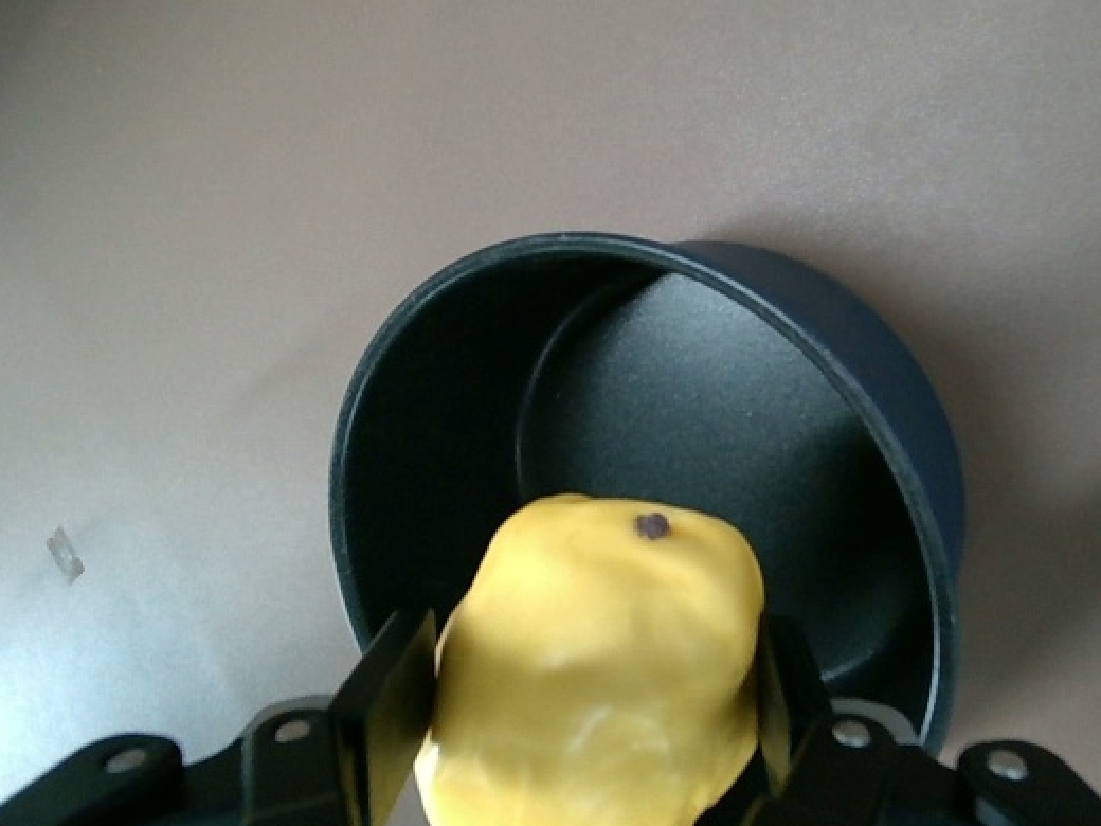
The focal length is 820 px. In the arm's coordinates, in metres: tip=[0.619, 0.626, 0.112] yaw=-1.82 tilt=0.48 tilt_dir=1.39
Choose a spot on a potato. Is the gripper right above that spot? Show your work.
Potato: at (587, 689)
Going straight down, the gripper lands at: (601, 651)
Error right in the picture ≈ 0.012 m
Error up in the picture ≈ 0.007 m (measured parallel to the ground, though from here the point appears below the landing spot)
Picture right, in the arm's axes = (cos(yaw), sin(yaw)) = (cos(-1.82), sin(-1.82)) = (-0.247, -0.969)
Picture up, in the arm's axes = (-sin(yaw), cos(yaw)) = (0.969, -0.247)
Move = error right · picture right + error up · picture up = 0.012 · (-0.247, -0.969) + 0.007 · (0.969, -0.247) = (0.004, -0.013) m
Goal = tip + move = (0.619, 0.626) + (0.004, -0.013) = (0.623, 0.613) m
Length of the move = √(0.004² + (-0.013)²) = 0.014 m
Lined up (within 0.02 m)? 0.014 < 0.02, so yes
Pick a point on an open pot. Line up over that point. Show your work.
Open pot: at (670, 435)
Going straight down, the gripper lands at: (601, 651)
Error right in the picture ≈ -0.033 m (measured parallel to the ground, though from here the point appears right of the landing spot)
Error up in the picture ≈ 0.017 m
Picture right, in the arm's axes = (cos(yaw), sin(yaw)) = (cos(-1.82), sin(-1.82)) = (-0.247, -0.969)
Picture up, in the arm's axes = (-sin(yaw), cos(yaw)) = (0.969, -0.247)
Move = error right · picture right + error up · picture up = -0.033 · (-0.247, -0.969) + 0.017 · (0.969, -0.247) = (0.025, 0.028) m
Goal = tip + move = (0.619, 0.626) + (0.025, 0.028) = (0.644, 0.654) m
Length of the move = √(0.025² + 0.028²) = 0.038 m
Lined up before moving (within 0.02 m)? 0.038 ≥ 0.02, so no
